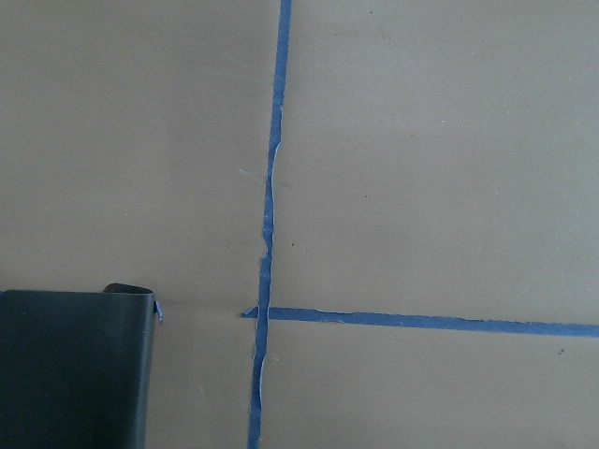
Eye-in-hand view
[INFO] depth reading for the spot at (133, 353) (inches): 13.6
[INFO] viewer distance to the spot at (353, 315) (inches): 14.1
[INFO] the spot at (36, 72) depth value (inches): 15.2
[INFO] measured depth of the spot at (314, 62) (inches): 14.9
